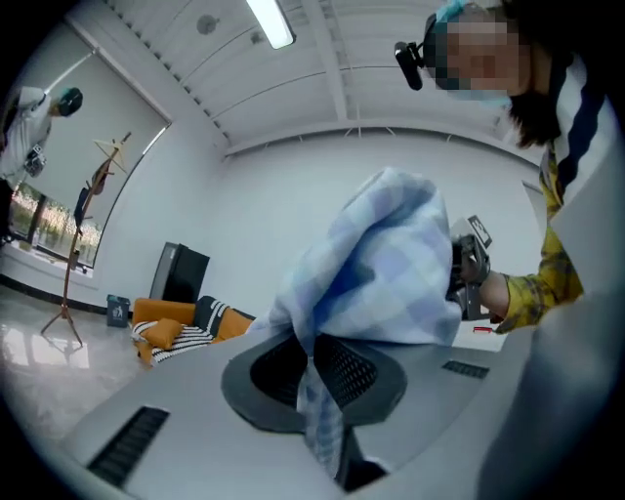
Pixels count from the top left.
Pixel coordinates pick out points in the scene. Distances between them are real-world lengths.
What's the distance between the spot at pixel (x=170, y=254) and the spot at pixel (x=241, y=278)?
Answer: 80 cm
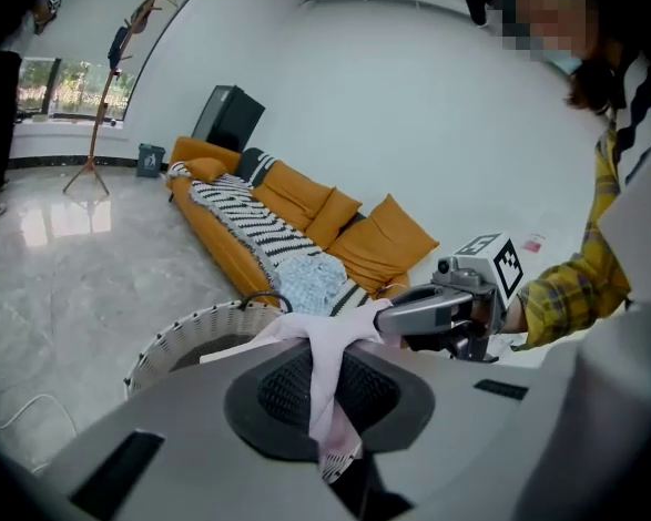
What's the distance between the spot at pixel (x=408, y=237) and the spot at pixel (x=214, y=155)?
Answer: 147 cm
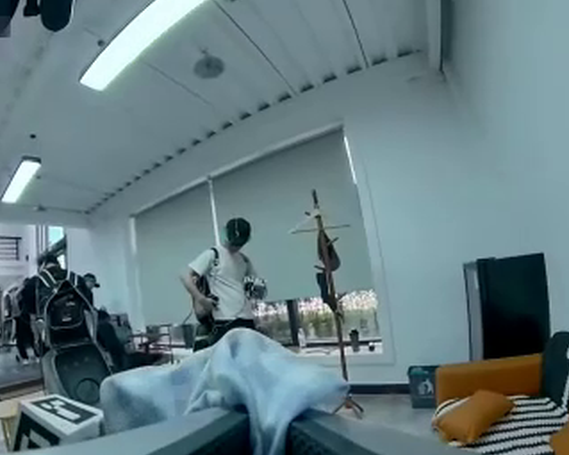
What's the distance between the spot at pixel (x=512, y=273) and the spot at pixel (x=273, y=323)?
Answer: 222 cm
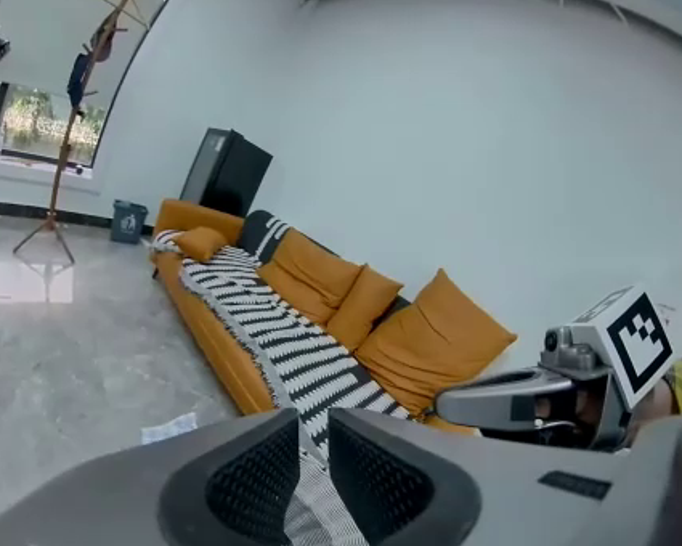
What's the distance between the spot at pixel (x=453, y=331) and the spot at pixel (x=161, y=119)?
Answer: 235 cm
